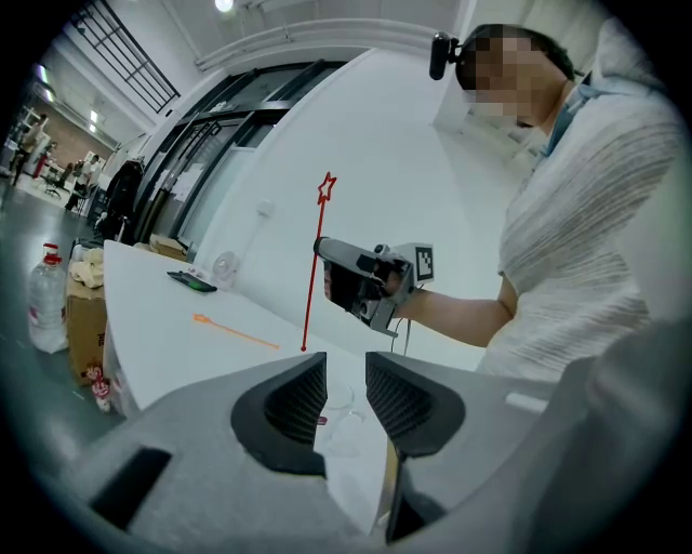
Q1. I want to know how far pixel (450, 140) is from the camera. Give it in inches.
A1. about 35.7 in

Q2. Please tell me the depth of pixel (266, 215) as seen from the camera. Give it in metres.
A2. about 0.893 m

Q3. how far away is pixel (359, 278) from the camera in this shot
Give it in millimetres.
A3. about 227 mm

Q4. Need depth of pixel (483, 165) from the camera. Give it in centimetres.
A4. about 87.3 cm

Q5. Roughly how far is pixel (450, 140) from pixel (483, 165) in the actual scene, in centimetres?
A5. about 31.5 cm

